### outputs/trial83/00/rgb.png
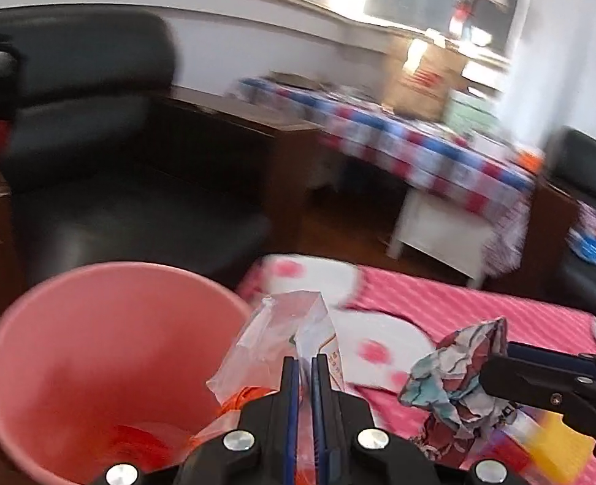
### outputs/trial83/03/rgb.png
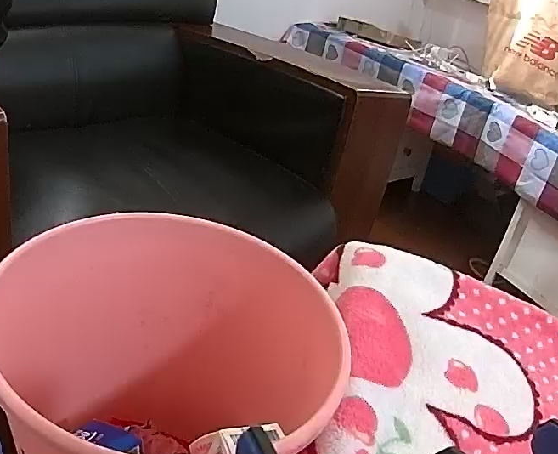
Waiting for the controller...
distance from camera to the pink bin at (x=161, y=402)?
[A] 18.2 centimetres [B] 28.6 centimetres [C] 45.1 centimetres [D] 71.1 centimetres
[C]
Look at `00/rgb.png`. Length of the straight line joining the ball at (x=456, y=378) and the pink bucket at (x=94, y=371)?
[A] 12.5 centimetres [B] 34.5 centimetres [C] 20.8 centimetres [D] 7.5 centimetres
[B]
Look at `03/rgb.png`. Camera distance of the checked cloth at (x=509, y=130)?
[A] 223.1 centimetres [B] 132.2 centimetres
[B]
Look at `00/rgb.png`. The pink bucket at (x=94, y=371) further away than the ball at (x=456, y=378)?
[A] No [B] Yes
[B]
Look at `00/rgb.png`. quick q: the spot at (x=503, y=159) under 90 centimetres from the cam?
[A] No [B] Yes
[A]
